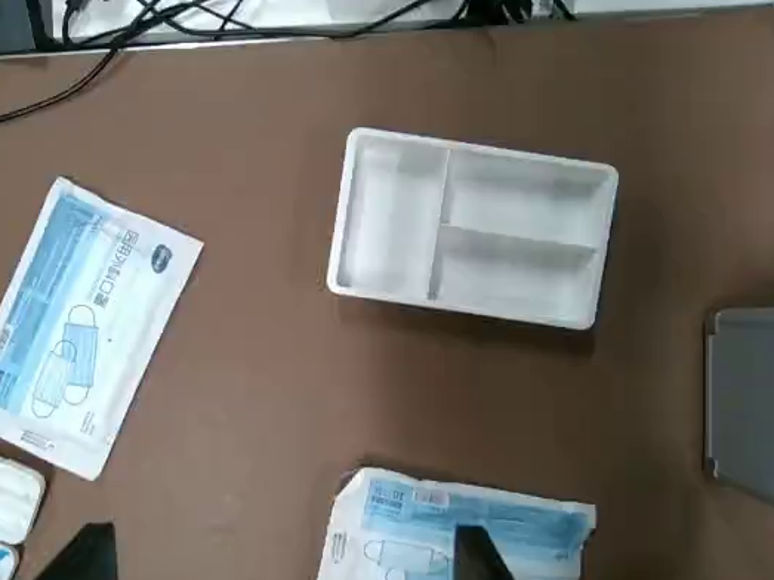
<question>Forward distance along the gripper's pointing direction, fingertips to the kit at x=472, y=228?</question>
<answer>0.387 m forward.</answer>
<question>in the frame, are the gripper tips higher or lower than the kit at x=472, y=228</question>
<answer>In the frame, the gripper tips appear lower than the kit at x=472, y=228.</answer>
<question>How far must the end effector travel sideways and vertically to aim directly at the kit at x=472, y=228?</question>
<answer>Roughly 0.142 m to the right and 0.111 m up.</answer>
